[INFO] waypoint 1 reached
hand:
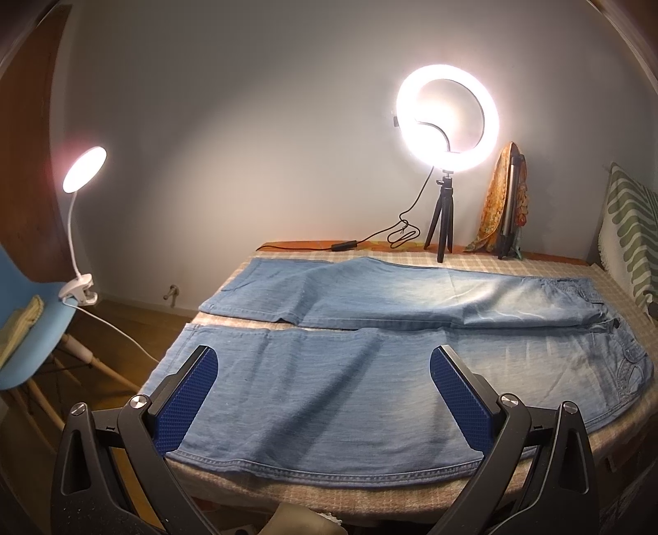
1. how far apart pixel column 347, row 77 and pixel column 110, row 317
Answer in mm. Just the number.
1390
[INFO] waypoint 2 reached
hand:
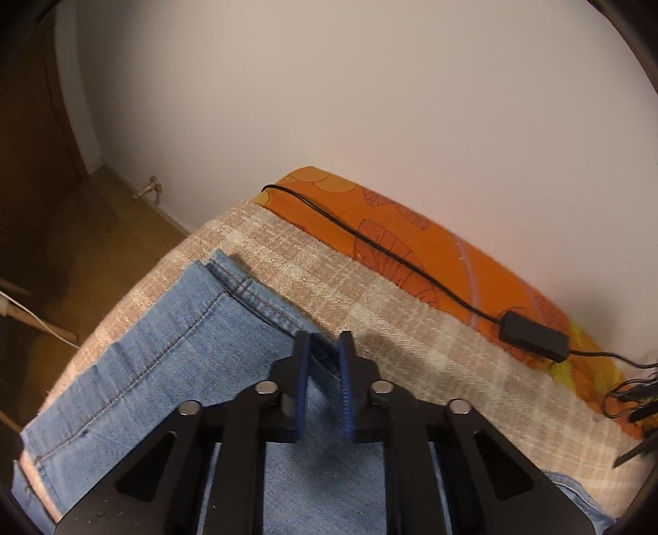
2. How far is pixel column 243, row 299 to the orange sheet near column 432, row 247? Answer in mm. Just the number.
135
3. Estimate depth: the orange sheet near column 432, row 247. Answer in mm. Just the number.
174
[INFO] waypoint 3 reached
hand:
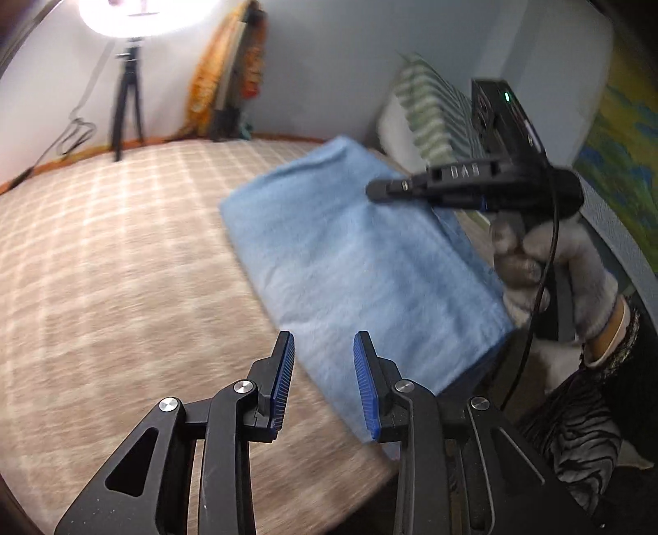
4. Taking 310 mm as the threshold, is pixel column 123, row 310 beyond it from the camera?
No.
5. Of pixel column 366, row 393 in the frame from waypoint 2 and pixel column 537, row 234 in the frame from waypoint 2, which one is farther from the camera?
pixel column 537, row 234 in the frame from waypoint 2
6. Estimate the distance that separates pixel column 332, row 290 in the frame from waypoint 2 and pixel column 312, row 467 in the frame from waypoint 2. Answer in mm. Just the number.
92
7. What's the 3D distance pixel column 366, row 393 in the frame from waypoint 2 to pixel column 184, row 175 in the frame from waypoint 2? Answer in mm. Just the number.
457
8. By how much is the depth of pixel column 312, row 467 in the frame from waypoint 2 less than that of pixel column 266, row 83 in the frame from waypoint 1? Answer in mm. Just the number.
406
